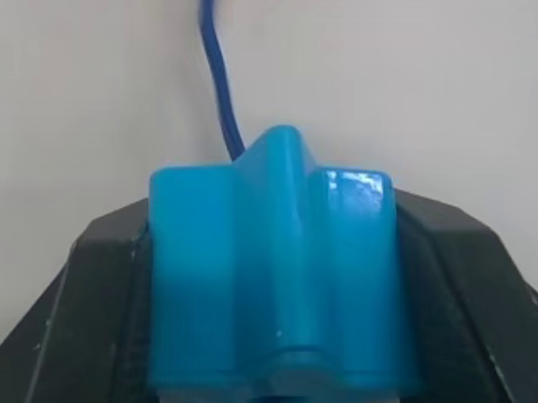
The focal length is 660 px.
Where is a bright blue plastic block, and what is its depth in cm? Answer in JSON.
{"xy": [278, 298], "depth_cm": 7.0}
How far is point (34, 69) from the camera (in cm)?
11.4
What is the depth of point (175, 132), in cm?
10.8
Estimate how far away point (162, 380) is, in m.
0.07
